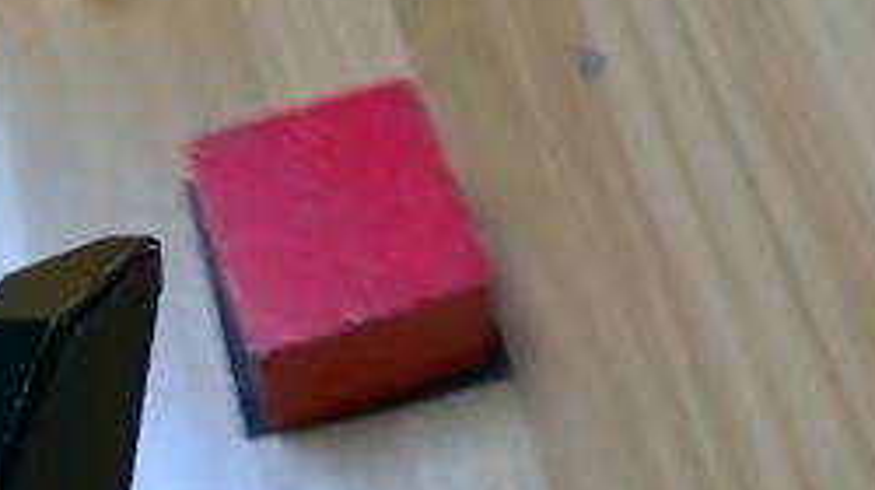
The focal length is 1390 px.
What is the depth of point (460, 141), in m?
0.271
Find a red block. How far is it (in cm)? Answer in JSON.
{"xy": [355, 267], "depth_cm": 21.7}
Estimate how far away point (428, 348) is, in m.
0.233
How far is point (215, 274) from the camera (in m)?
0.257
